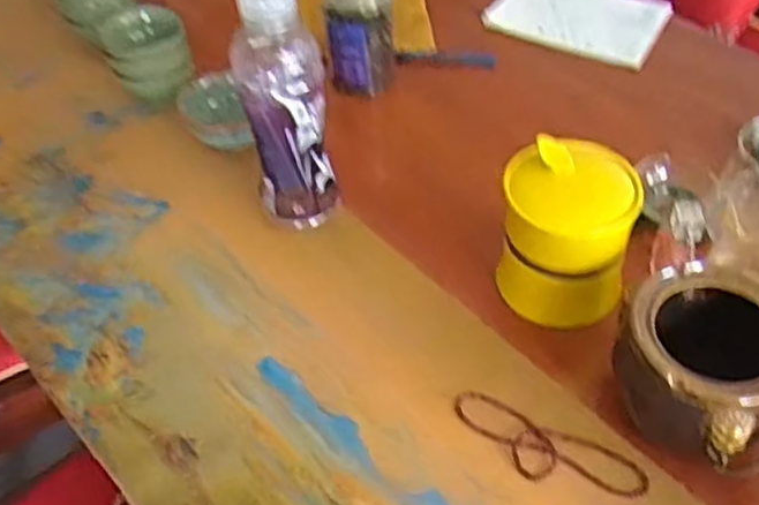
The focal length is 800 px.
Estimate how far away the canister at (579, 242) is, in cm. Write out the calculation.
Endpoints: (569, 137), (569, 329)
True span ≈ 15.9 cm
Span in pixels = 329 - 137 = 192 px
Depth = focal length · true span / span in pixels = 800 · 15.9 / 192 = 66.2 cm
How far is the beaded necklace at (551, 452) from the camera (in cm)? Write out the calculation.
Endpoints: (453, 406), (648, 492)
True span ≈ 16.0 cm
Span in pixels = √((648 - 453)² + (492 - 406)²) = 213 px
Depth = focal length · true span / span in pixels = 800 · 16.0 / 213 = 60.1 cm
